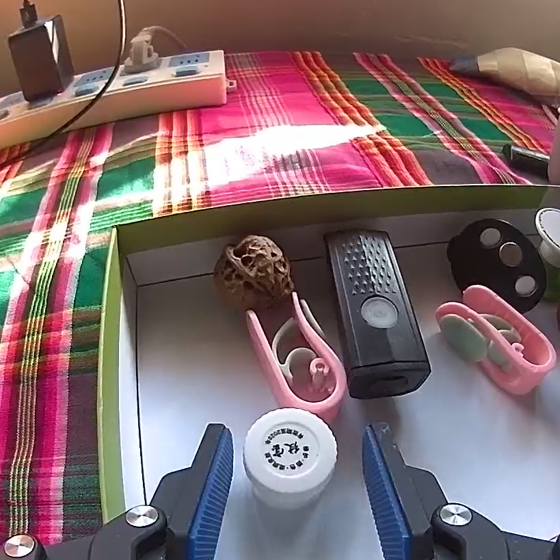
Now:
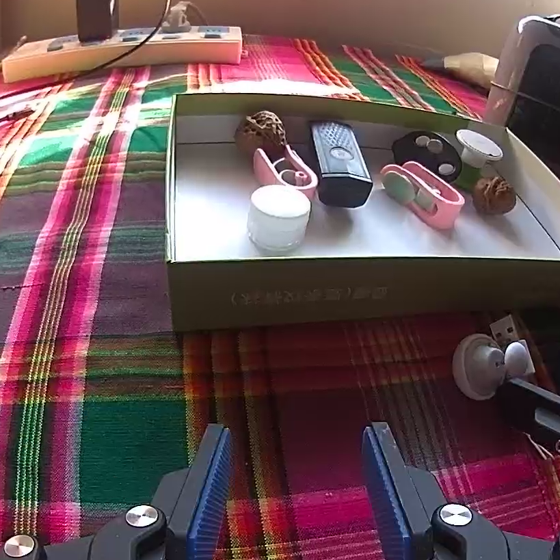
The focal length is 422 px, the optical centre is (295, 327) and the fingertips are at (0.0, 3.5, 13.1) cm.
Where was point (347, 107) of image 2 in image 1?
[378, 193]
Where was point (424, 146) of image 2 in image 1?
[493, 250]
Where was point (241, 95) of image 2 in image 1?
[216, 206]
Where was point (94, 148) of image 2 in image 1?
[34, 299]
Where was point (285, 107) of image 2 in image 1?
[285, 213]
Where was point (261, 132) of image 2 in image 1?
[251, 283]
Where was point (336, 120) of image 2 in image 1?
[366, 226]
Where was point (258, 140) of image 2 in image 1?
[248, 295]
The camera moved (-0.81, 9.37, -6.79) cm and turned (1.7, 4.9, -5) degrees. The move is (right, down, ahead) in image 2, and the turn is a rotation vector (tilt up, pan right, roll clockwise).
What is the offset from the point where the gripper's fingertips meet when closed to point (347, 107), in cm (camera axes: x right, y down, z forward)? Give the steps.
Match in image 1: (378, 193)
Lens distortion: too large to triangulate
Depth ≈ 23.8 cm
Right of the camera ≈ 3.2 cm
Down from the camera ≈ -13.9 cm
Offset = (right, down, depth) − fingertips = (3.2, -13.9, 23.8) − (0.0, 3.5, 13.1) = (3.2, -17.4, 10.7) cm
Between the fingers? no
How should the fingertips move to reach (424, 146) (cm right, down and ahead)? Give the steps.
Match in image 1: (493, 250)
Lens distortion: too large to triangulate
Depth ≈ 24.2 cm
Right of the camera ≈ 8.2 cm
Down from the camera ≈ -11.5 cm
Offset = (right, down, depth) − fingertips = (8.2, -11.5, 24.2) − (0.0, 3.5, 13.1) = (8.2, -15.0, 11.1) cm
Between the fingers? no
